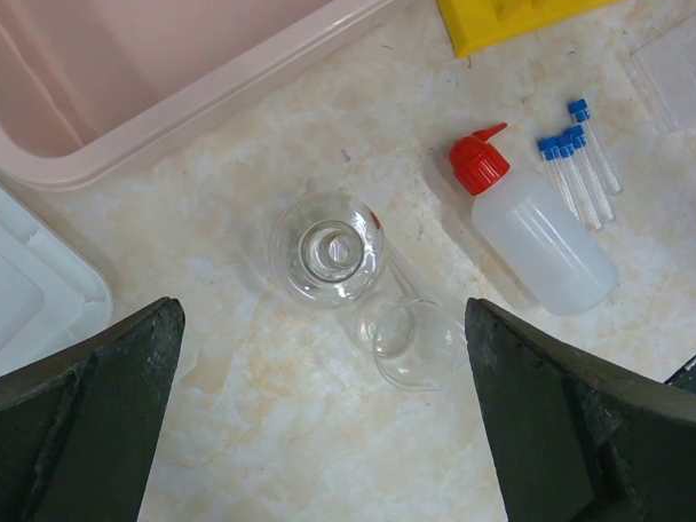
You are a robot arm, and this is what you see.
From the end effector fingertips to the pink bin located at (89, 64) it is 29.2 centimeters.
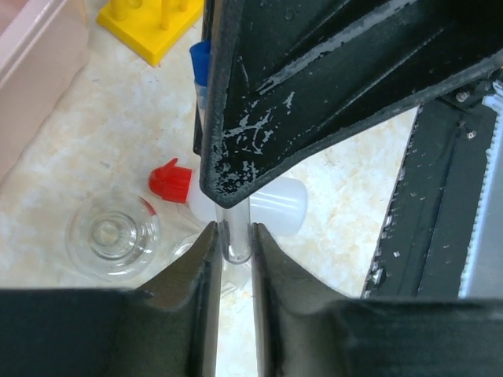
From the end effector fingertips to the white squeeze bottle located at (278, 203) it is 17.5 centimeters.
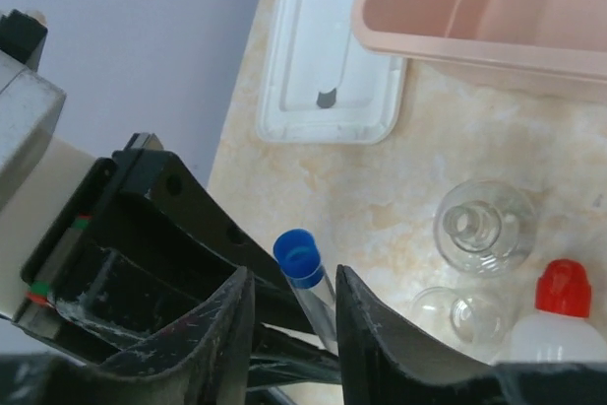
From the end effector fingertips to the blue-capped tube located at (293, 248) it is 3.0 centimeters.
